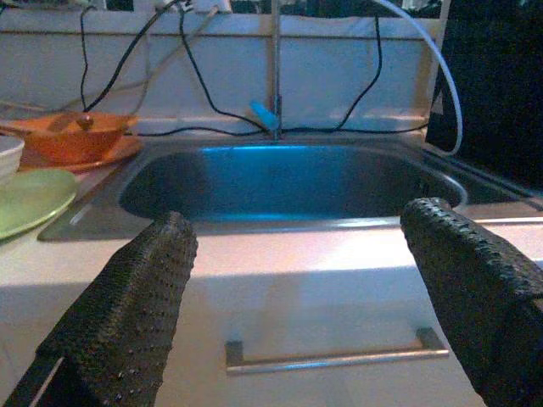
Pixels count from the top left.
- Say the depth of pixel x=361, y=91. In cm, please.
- 70.7 cm
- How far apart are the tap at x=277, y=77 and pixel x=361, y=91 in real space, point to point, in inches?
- 7.2 in
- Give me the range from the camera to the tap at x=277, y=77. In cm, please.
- 66.0 cm
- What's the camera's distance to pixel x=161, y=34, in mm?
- 614 mm
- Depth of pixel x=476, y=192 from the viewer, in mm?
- 425 mm
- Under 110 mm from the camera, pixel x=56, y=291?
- no
